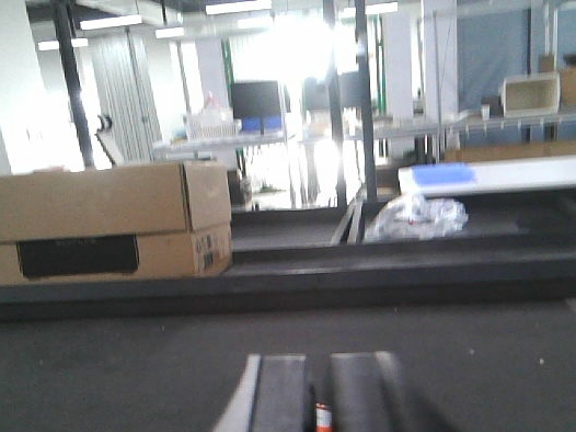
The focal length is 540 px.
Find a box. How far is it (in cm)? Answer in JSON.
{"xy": [96, 220], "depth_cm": 103.8}
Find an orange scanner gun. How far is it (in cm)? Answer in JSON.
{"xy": [322, 428], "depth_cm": 8.6}
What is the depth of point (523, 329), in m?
0.85
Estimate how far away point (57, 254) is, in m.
1.07
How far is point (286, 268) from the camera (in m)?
1.19
